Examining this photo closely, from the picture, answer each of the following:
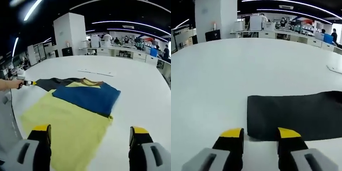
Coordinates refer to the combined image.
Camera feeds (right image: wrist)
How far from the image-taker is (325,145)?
0.09 metres

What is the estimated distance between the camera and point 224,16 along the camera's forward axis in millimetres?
1823

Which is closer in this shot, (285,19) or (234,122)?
(234,122)

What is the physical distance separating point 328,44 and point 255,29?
73.26 inches

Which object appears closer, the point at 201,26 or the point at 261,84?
the point at 261,84

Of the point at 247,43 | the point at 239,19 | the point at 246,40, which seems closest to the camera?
the point at 247,43

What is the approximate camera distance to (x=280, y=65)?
12.87 inches

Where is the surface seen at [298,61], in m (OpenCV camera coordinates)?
(0.185, -0.109, 0.370)

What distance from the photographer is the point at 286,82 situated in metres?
0.24

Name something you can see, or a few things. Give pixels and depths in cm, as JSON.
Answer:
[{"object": "garment", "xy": [307, 114], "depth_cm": 14.8}, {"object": "white bench", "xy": [201, 83], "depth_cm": 24.3}]

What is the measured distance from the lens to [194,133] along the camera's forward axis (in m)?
0.12

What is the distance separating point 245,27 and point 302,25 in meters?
4.23

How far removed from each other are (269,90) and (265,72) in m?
0.09

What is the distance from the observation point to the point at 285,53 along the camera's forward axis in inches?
17.92

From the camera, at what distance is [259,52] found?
17.69 inches

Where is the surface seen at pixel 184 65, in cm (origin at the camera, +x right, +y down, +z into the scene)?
(-40.1, -11.8, 39.7)

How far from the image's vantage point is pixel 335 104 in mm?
156

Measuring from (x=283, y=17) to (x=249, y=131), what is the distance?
6695mm
